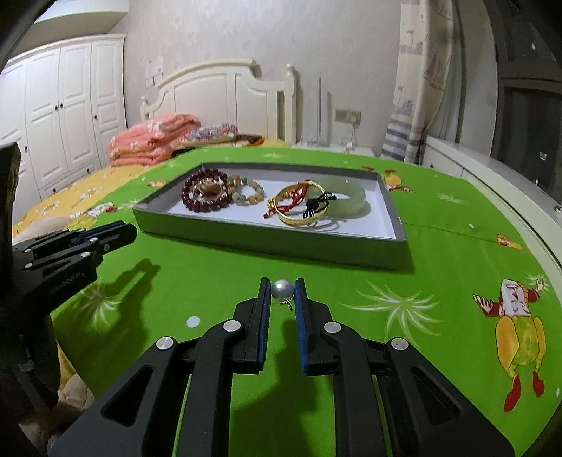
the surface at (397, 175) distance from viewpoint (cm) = 37
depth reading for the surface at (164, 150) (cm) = 120
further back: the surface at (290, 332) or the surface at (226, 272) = surface at (226, 272)
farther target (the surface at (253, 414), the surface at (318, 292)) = surface at (318, 292)
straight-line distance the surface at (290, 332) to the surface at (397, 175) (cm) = 37
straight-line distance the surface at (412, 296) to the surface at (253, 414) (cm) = 14
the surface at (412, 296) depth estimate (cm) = 14
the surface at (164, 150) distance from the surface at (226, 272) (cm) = 137
